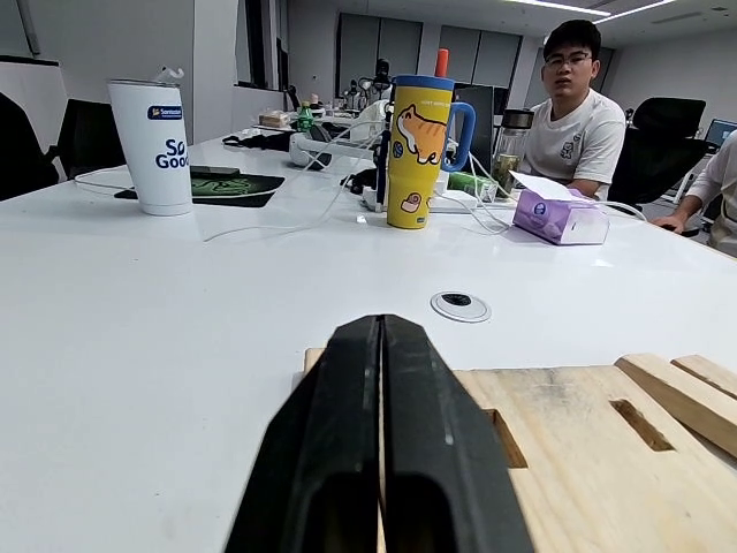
Taking the spot at pixel [593, 294] as the closer one, how much farther is the spot at pixel [631, 250]?
Answer:
16.5 centimetres
Taking the spot at pixel [90, 303] as the closer one, how much farther is the spot at pixel [120, 252]?
Answer:
9.4 centimetres
Taking the spot at pixel [460, 396] as the closer one, how much farther is the spot at pixel [574, 131]?
Answer:
127.3 centimetres
Tell me how far into the scene the spot at pixel [363, 292] sits, measured from the camera.
Answer:
35.4 centimetres
Estimate the distance that separates the spot at pixel [363, 292] and the spot at pixel [631, 250].
Answer:
48.0 centimetres
